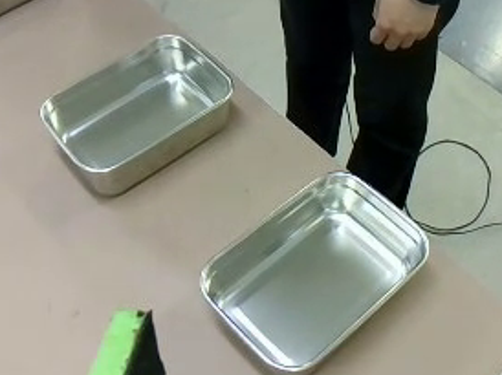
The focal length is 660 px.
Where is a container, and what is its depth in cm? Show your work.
Location: (129, 119)
Edge pixels: (69, 156), (216, 64)
Span in pixels = √((216 - 69)² + (156 - 64)²) = 173 px
True span ≈ 18.7 cm
Depth = focal length × true span / span in pixels = 660 × 18.7 / 173 = 71.3 cm
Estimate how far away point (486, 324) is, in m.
0.584
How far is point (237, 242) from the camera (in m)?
0.579
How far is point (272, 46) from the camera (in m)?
2.125
